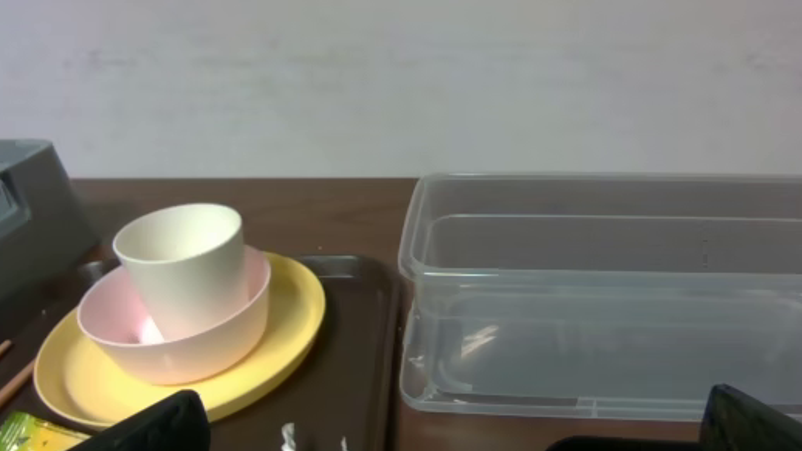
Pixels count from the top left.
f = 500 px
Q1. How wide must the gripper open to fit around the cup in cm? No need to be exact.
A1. 7

